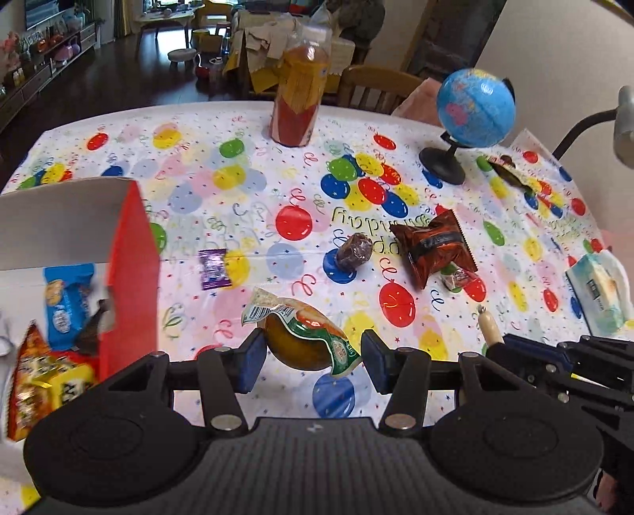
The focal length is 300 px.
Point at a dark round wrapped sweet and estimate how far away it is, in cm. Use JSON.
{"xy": [354, 250], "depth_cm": 29.7}
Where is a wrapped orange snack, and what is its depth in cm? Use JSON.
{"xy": [302, 337], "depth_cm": 13.4}
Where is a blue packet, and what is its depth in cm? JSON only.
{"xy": [65, 301], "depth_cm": 18.7}
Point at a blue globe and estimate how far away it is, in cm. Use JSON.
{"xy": [476, 107], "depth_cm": 34.0}
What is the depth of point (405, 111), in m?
0.809
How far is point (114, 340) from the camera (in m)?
0.136
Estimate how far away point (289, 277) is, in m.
0.296
